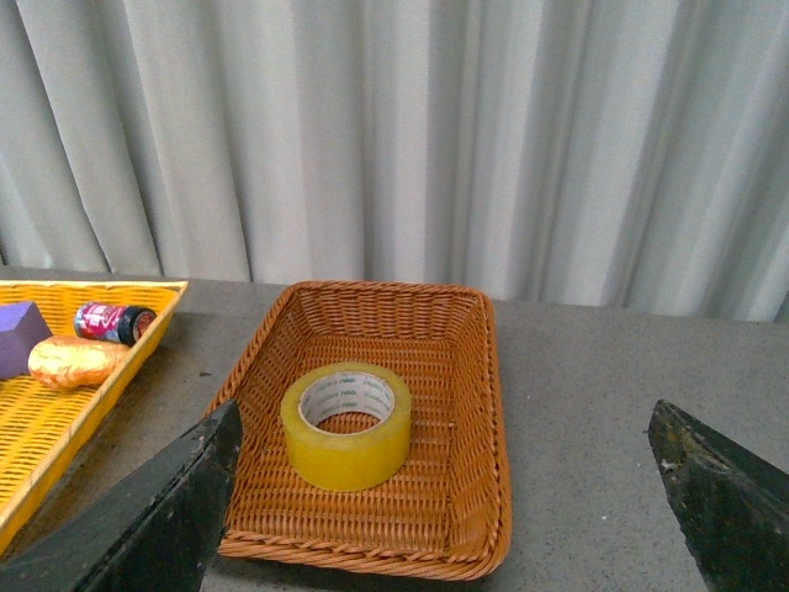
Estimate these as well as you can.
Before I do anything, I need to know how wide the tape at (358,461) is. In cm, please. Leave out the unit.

10.2

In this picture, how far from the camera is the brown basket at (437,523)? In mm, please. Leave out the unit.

377

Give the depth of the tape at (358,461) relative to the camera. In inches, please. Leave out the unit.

15.1

